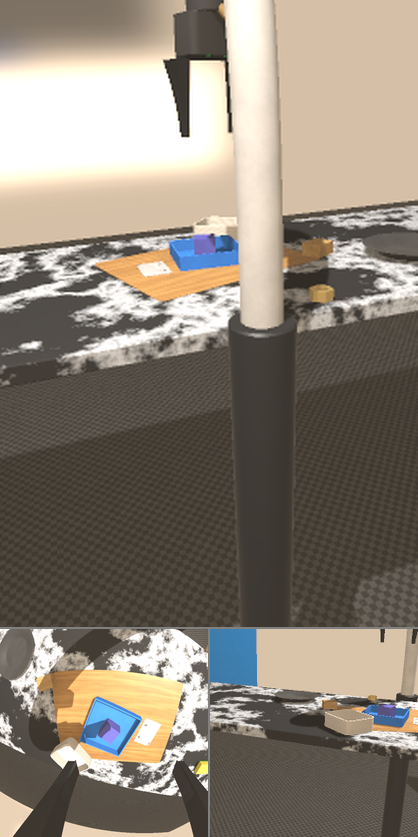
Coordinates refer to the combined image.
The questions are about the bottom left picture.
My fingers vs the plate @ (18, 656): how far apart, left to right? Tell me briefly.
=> Approximately 31.1cm to the left.
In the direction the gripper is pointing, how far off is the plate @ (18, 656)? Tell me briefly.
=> About 22.7cm.
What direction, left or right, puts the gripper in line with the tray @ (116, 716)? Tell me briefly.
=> Going by the photo, left.
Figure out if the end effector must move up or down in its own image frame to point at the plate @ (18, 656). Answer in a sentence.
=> Move up in the image.
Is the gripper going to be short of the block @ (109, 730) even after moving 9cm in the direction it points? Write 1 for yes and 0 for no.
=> 1
